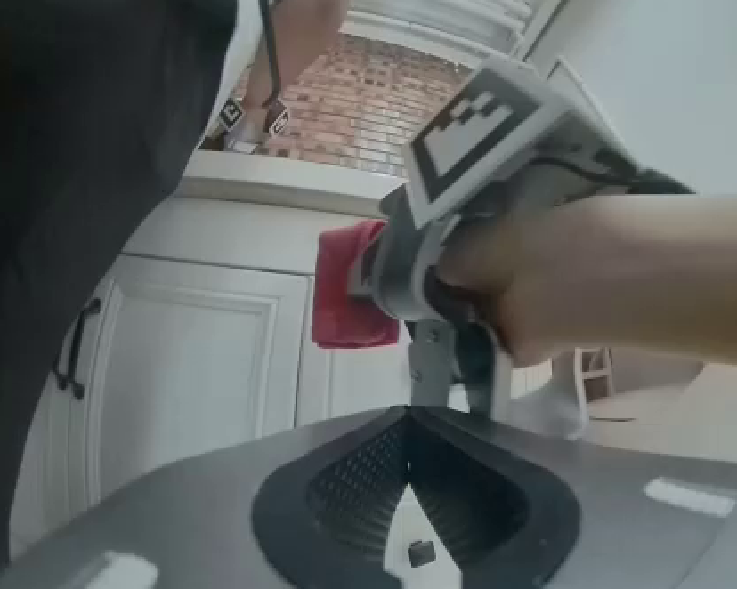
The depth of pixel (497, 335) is 109 mm.
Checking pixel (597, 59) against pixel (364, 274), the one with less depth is pixel (364, 274).
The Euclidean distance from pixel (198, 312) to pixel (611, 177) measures 378 mm.
